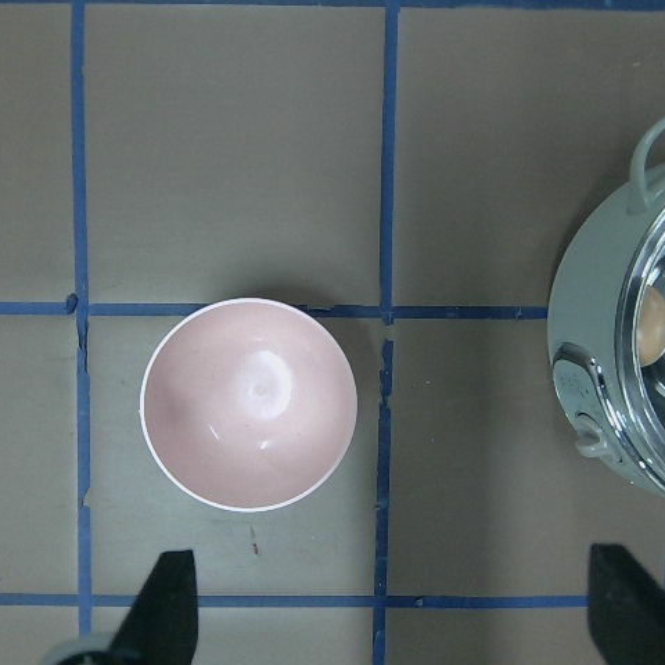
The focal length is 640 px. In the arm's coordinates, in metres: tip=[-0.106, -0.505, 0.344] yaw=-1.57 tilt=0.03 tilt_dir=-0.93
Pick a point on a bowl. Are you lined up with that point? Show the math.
Bowl: pixel (248, 401)
Spot straight below the gripper: (345, 378)
Error right in the image ≈ -0.074 m
Error up in the image ≈ -0.024 m
Image right, in the arm's axes = (cos(yaw), sin(yaw)) = (cos(-1.57), sin(-1.57)) = (0.001, -1.000)
Image up, in the arm's axes = (-sin(yaw), cos(yaw)) = (1.000, 0.001)
Move = error right × image right + error up × image up = -0.074 × (0.001, -1.000) + (-0.024) × (1.000, 0.001) = (-0.024, 0.074) m
Target = tip + move = (-0.106, -0.505) + (-0.024, 0.074) = (-0.130, -0.431) m
Distance to move = √((-0.024)² + 0.074²) = 0.078 m
Lined up (within 0.02 m)? 0.078 ≥ 0.02, so no
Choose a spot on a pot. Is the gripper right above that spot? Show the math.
Pot: pixel (661, 331)
Spot straight below the gripper: (345, 378)
Error right in the image ≈ 0.216 m
Error up in the image ≈ 0.033 m
Image right, in the arm's axes = (cos(yaw), sin(yaw)) = (cos(-1.57), sin(-1.57)) = (0.001, -1.000)
Image up, in the arm's axes = (-sin(yaw), cos(yaw)) = (1.000, 0.001)
Move = error right × image right + error up × image up = 0.216 × (0.001, -1.000) + 0.033 × (1.000, 0.001) = (0.033, -0.216) m
Target = tip + move = (-0.106, -0.505) + (0.033, -0.216) = (-0.073, -0.721) m
Distance to move = √(0.033² + (-0.216)²) = 0.219 m
Lined up (within 0.02 m)? 0.219 ≥ 0.02, so no
